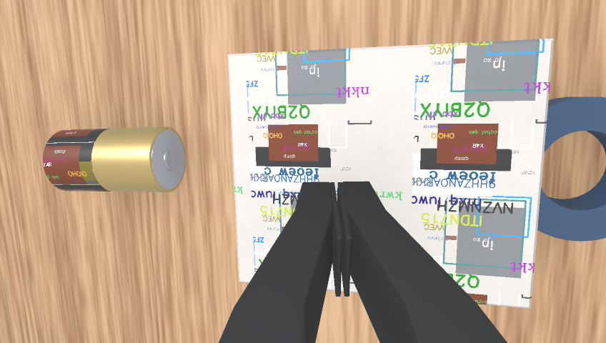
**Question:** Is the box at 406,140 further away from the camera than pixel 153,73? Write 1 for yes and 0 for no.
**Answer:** 0

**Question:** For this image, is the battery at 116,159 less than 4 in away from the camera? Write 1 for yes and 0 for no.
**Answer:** 0

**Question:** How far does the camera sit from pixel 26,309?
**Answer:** 10.5 in, roughly.

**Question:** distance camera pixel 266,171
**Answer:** About 5.4 in.

